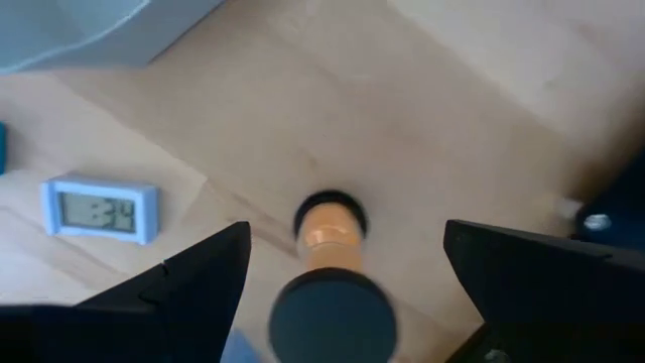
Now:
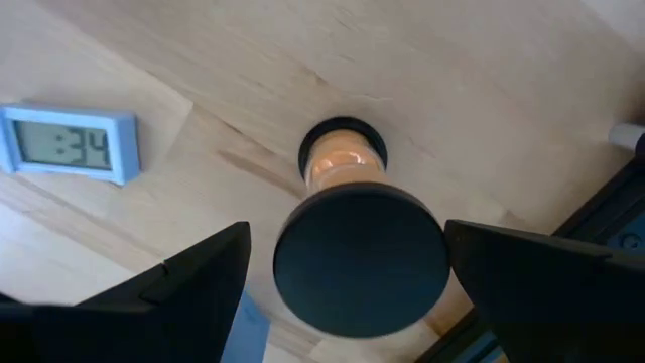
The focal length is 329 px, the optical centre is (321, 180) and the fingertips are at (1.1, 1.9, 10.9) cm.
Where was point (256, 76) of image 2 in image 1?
[260, 157]
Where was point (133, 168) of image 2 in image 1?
[153, 231]
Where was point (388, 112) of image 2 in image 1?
[370, 186]
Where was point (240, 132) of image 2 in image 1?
[246, 202]
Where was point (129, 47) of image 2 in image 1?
[157, 133]
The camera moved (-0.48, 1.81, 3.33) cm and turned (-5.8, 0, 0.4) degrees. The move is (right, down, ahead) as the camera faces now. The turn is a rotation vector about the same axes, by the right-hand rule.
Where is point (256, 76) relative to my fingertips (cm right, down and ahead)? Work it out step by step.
In image 1: (260, 157)
Lens distortion: small
Corrected for the turn = (260, 157) rotated by (5.8, 0, -0.4) degrees = (259, 124)
Shift in y = 124 − 76 = 48 px
Pixels from centre = 124 − 180 = -56 px
Depth = (focal length × move down − pixels from centre × move ahead) / shift = (329 × 1.81 − (-56) × 3.33) / 48 = (595.49 − (-186.48)) / 48 = 781.97 / 48 = 16.3 cm
Right of the camera = (x − centre x) × depth / focal length = (256 − 321) × 16.3 / 329 = -3.2 cm
Down from the camera = (y − centre y) × depth / focal length = (76 − 180) × 16.3 / 329 = -5.2 cm
From the fingertips = (right, down, depth) − fingertips = (-3.2, -5.2, 16.3) − (1.1, 1.9, 10.9) = (-4.3, -7.1, 5.4) cm
Between the fingers? no
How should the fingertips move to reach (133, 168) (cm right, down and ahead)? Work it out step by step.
In image 1: (153, 231)
Lens distortion: small
Corrected for the turn = (153, 231) rotated by (5.8, 0, -0.4) degrees = (155, 198)
Shift in y = 198 − 168 = 30 px
Pixels from centre = 198 − 180 = 18 px
Depth = (focal length × move down − pixels from centre × move ahead) / shift = (329 × 1.81 − 18 × 3.33) / 30 = (595.49 − 59.94) / 30 = 535.55 / 30 = 17.9 cm
Right of the camera = (x − centre x) × depth / focal length = (133 − 321) × 17.9 / 329 = -10.2 cm
Down from the camera = (y − centre y) × depth / focal length = (168 − 180) × 17.9 / 329 = -0.7 cm
From the fingertips = (right, down, depth) − fingertips = (-10.2, -0.7, 17.9) − (1.1, 1.9, 10.9) = (-11.3, -2.6, 7.0) cm
Between the fingers? no
